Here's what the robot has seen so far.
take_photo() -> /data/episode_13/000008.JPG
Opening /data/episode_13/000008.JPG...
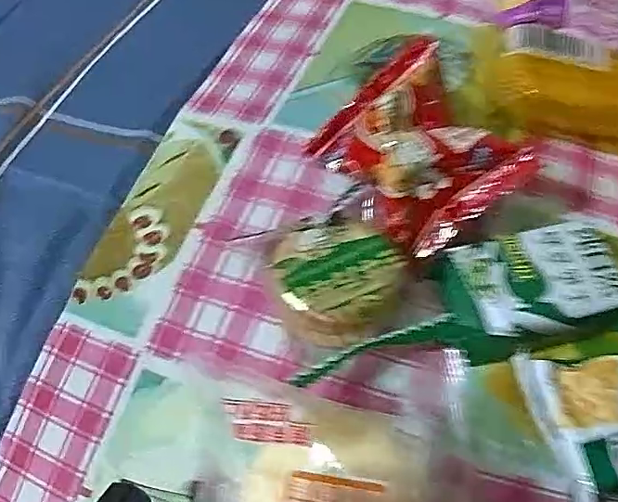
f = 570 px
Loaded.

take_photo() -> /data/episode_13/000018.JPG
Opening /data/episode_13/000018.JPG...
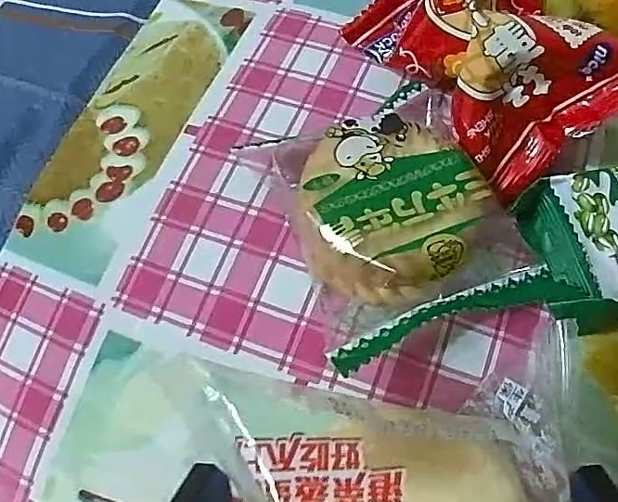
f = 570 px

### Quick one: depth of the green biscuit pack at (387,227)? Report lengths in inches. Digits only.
5.5

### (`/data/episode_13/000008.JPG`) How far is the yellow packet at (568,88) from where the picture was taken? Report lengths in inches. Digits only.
9.6

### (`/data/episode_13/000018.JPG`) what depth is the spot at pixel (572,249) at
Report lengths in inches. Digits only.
5.5

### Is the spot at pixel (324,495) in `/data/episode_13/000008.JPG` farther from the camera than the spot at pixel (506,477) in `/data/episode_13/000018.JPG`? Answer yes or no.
yes

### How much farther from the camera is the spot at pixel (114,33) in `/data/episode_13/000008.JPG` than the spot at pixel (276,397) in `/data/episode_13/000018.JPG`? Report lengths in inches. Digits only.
8.4

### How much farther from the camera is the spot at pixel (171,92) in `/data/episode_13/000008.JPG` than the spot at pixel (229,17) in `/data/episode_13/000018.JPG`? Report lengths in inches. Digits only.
4.4

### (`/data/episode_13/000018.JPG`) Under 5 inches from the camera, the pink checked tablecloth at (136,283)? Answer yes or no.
no

